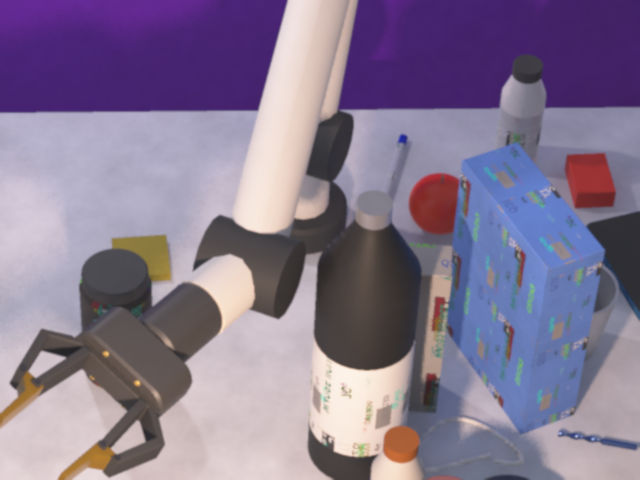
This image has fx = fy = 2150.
Measured from the camera, the farther of the box at (521,286) and the block at (590,180) is the block.
The camera is separated from pixel (526,353) by 1.9 m.
Of the bottle at (362,340) and pixel (252,117), the one in front from the camera's view is the bottle at (362,340).
